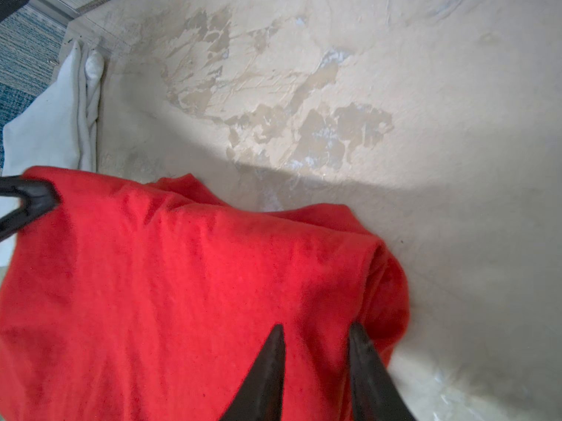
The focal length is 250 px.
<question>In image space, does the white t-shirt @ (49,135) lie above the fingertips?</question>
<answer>yes</answer>
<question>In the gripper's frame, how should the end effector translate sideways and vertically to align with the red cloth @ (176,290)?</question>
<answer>84 millimeters to the left, 26 millimeters down</answer>
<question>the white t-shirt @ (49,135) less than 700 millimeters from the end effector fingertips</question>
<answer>yes</answer>
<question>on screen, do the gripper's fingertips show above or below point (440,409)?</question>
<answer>above</answer>
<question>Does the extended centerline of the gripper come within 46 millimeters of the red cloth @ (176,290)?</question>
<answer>no</answer>
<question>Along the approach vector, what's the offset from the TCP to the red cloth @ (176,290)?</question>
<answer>52 millimeters</answer>
